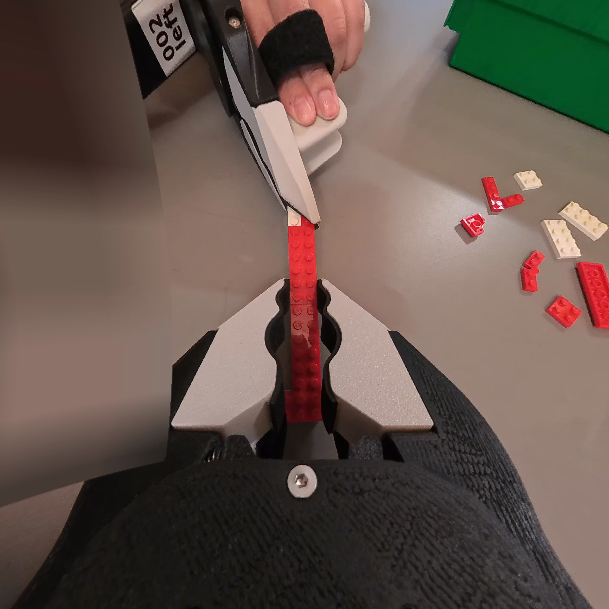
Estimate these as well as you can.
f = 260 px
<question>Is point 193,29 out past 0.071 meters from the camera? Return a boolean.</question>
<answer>true</answer>
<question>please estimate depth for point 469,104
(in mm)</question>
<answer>I'd say 244 millimeters.</answer>
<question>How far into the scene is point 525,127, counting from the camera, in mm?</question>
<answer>Somewhere near 237 millimeters.</answer>
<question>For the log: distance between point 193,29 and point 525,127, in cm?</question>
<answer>Just about 28.6 centimeters.</answer>
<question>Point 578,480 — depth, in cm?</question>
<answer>Its depth is about 14.0 centimeters.</answer>
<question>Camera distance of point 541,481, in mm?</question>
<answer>Around 139 millimeters.</answer>
